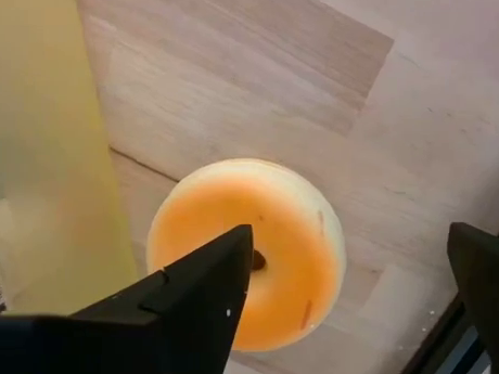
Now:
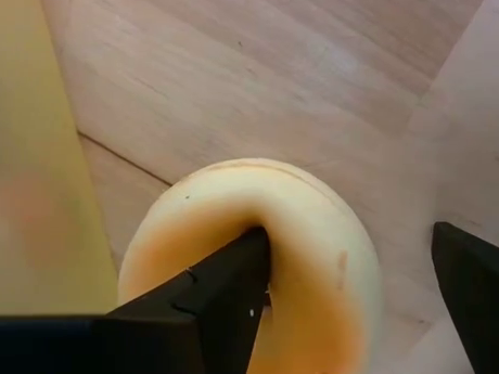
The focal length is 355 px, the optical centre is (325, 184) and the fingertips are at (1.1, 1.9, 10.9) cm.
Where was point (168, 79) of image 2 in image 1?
[181, 105]
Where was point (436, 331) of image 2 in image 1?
[385, 276]
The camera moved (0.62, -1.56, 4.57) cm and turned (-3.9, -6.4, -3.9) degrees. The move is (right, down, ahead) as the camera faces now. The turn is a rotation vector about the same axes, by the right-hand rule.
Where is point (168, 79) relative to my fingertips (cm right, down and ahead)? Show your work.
Same point in image 1: (181, 105)
Lens distortion: small
Corrected for the turn = (181, 105) rotated by (3.9, 6.4, 3.9) degrees = (230, 74)
Parallax in x = 230 - 168 = 62 px
Pixels from centre = 230 - 325 = -95 px
Depth = (focal length · move right - pixels from centre · move ahead) / parallax = (355 · 0.62 - (-95) · 4.57) / 62 = (220.1 - (-434.15)) / 62 = 654.25 / 62 = 10.6 cm
Right of the camera = (x - centre x) · depth / focal length = (168 - 325) · 10.6 / 355 = -4.7 cm
Down from the camera = (y - centre y) · depth / focal length = (79 - 184) · 10.6 / 355 = -3.1 cm
Offset = (right, down, depth) - fingertips = (-4.7, -3.1, 10.6) - (1.1, 1.9, 10.9) = (-5.8, -5.0, -0.3) cm
Between the fingers? no
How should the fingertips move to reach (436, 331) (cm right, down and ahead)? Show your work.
Same point in image 1: (385, 276)
Lens distortion: small
Corrected for the turn = (385, 276) rotated by (3.9, 6.4, 3.9) degrees = (420, 258)
Parallax in y = 258 - 331 = -73 px
Pixels from centre = 258 - 184 = 74 px
Depth = (focal length · move down - pixels from centre · move ahead) / parallax = (355 · (-1.56) - 74 · 4.57) / (-73) = (-553.8 - 338.18) / (-73) = -891.98 / (-73) = 12.2 cm
Right of the camera = (x - centre x) · depth / focal length = (436 - 325) · 12.2 / 355 = 3.8 cm
Down from the camera = (y - centre y) · depth / focal length = (331 - 184) · 12.2 / 355 = 5.1 cm
Offset = (right, down, depth) - fingertips = (3.8, 5.1, 12.2) - (1.1, 1.9, 10.9) = (2.7, 3.2, 1.3) cm
Between the fingers? no
